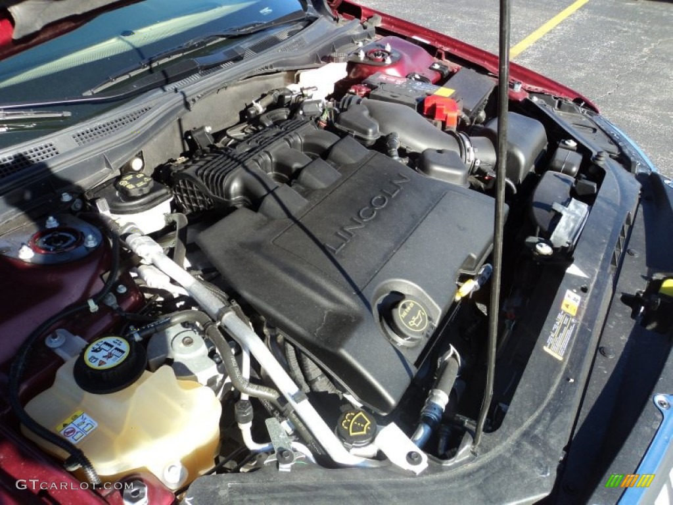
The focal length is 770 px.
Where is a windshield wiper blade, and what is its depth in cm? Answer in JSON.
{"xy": [193, 47], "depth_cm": 154.1}
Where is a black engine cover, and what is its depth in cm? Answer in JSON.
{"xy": [357, 263], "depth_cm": 115.3}
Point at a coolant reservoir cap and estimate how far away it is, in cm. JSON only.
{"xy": [110, 365], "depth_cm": 101.8}
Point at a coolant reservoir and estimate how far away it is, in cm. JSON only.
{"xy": [130, 415], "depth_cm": 100.9}
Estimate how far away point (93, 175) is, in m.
1.255
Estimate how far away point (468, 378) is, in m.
1.275
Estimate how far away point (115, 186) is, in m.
1.278
